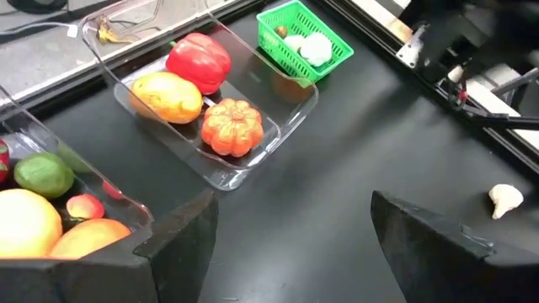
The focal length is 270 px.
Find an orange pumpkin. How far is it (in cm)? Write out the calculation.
Pixel: (232, 126)
Endpoints: (203, 124), (263, 131)
Size in the image = sqrt((263 - 203)^2 + (131 - 124)^2) = 60 px
True size: about 7.7 cm
Distance = focal length * true size / size in the image = 270 * 7.7 / 60 = 34.6 cm
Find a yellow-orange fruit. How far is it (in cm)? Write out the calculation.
Pixel: (167, 95)
Endpoints: (146, 74), (196, 117)
Size in the image = sqrt((196 - 146)^2 + (117 - 74)^2) = 66 px
True size: about 8.2 cm
Distance = focal length * true size / size in the image = 270 * 8.2 / 66 = 33.5 cm
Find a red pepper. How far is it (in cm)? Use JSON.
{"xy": [200, 61], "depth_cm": 36.6}
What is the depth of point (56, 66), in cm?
129.0
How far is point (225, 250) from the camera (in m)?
0.334
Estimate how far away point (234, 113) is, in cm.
35.0
